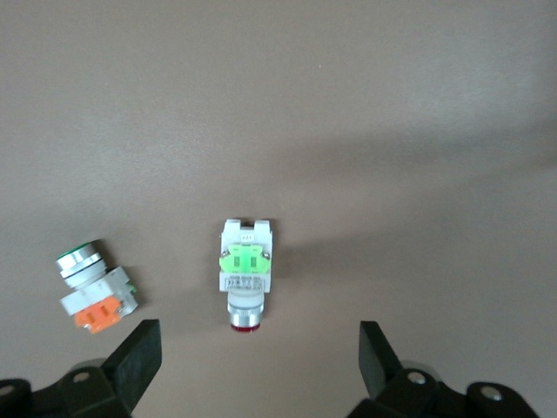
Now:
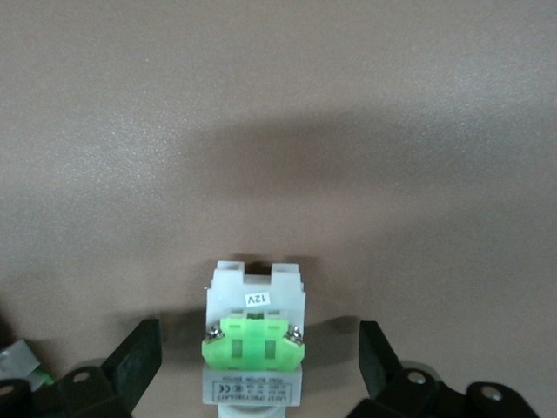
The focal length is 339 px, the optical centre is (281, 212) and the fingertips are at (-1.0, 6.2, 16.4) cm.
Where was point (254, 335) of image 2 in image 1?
[245, 254]
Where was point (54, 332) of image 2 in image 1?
[137, 262]
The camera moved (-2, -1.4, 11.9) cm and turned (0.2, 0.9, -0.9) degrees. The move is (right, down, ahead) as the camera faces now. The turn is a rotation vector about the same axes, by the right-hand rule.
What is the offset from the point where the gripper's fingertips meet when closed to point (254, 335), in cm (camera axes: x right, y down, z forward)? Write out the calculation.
Match in image 1: (245, 254)
Lens distortion: small
With the camera's turn undone = (245, 254) rotated by (-0.2, -0.9, 0.9) degrees = (239, 255)
Shift in y = 255 - 335 = -80 px
Pixels from centre = 255 - 212 = 43 px
Depth = (focal length * move down - pixels from centre * move ahead) / shift = (339 * (-1.4) - 43 * 11.9) / (-80) = (-474.6 - 511.7) / (-80) = -986.3 / (-80) = 12.3 cm
Right of the camera = (x - centre x) * depth / focal length = (254 - 281) * 12.3 / 339 = -1.0 cm
Down from the camera = (y - centre y) * depth / focal length = (335 - 212) * 12.3 / 339 = 4.5 cm
Offset = (right, down, depth) - fingertips = (-1.0, 4.5, 12.3) - (-1.0, 6.2, 16.4) = (0.0, -1.7, -4.1) cm
Between the fingers? no
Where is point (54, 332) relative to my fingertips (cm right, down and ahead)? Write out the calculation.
Match in image 1: (137, 262)
Lens distortion: small
With the camera's turn undone = (137, 262) rotated by (-0.2, -0.9, 0.9) degrees = (130, 261)
Shift in x = 130 - 54 = 76 px
Pixels from centre = 130 - 281 = -151 px
Depth = (focal length * move right - pixels from centre * move ahead) / shift = (339 * (-2) - (-151) * 11.9) / 76 = (-678 - (-1796.9)) / 76 = 1118.9 / 76 = 14.7 cm
Right of the camera: about -10.0 cm
Down from the camera: about 5.3 cm
Offset = (right, down, depth) - fingertips = (-10.0, 5.3, 14.7) - (-1.0, 6.2, 16.4) = (-9.0, -0.9, -1.7) cm
Between the fingers? no
